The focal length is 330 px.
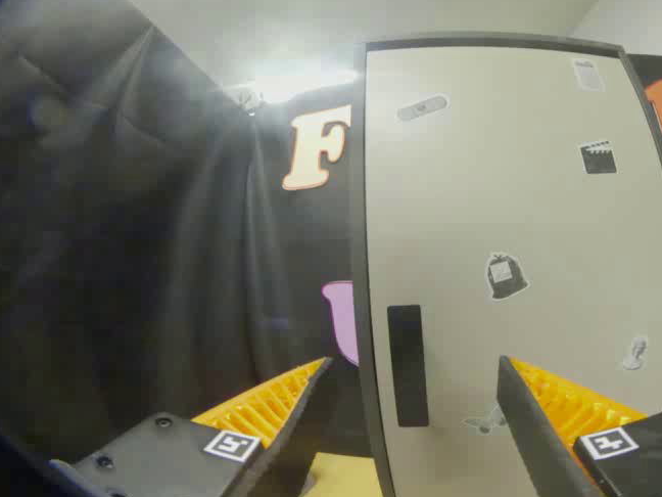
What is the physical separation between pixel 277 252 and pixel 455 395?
862 mm

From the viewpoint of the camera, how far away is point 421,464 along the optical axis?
26.4 cm

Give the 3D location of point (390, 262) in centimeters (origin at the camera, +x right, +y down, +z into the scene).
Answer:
(5.3, 1.4, 29.5)

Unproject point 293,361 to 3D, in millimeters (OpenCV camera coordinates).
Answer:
(-135, 399, 997)

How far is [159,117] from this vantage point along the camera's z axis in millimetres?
748

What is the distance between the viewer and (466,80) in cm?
29.1

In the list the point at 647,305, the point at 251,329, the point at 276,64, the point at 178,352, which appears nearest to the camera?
the point at 647,305

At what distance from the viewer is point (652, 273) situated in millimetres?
209

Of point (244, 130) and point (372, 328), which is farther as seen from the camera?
point (244, 130)

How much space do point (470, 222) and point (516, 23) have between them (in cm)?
205.3

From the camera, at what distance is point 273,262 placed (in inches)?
42.17

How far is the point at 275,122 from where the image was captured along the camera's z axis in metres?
1.180

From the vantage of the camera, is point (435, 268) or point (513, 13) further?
point (513, 13)

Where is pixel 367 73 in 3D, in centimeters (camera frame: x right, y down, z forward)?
(2.8, -22.2, 32.5)

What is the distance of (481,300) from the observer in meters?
0.266

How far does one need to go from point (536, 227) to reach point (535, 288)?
64 millimetres

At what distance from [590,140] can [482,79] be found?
13.9 centimetres

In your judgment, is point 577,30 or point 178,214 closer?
point 178,214

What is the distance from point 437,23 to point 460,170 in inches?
77.56

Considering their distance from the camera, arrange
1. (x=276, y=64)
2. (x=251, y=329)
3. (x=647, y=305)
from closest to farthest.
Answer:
(x=647, y=305) → (x=251, y=329) → (x=276, y=64)

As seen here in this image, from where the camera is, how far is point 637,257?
21.7cm

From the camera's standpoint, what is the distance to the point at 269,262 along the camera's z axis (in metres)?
1.079

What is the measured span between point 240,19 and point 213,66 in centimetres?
66.6
